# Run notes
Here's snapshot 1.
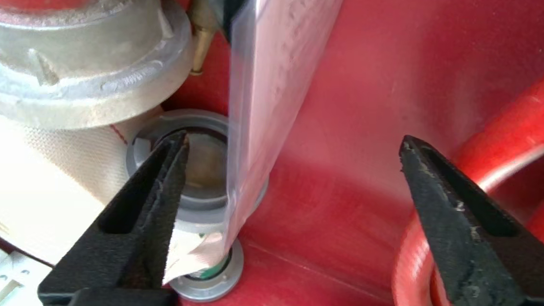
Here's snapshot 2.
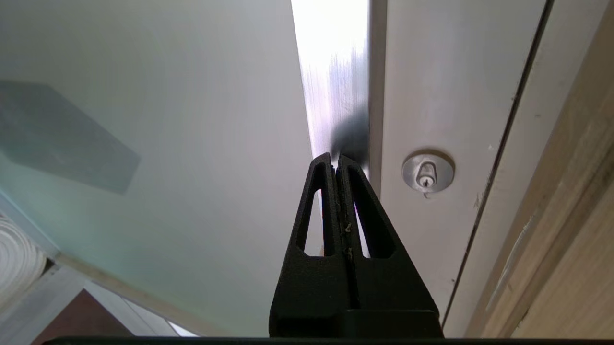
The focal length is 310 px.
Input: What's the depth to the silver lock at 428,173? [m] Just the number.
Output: 0.301
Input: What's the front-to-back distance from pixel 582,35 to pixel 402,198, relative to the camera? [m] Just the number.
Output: 0.131
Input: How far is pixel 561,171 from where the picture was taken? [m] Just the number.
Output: 0.122
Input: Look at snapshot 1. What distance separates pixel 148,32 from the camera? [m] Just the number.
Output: 0.137
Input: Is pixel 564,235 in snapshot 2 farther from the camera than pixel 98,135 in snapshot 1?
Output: no
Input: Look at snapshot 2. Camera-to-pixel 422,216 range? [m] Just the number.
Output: 0.341
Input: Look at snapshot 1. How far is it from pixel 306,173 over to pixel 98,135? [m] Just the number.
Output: 0.169
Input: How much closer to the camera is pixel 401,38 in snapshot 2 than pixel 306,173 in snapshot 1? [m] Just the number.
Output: 0.040
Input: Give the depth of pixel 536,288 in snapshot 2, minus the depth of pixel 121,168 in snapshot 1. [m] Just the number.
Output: -0.063
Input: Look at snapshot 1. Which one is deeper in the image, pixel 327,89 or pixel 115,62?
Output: pixel 327,89
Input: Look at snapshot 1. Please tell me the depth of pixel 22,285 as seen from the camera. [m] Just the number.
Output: 0.342
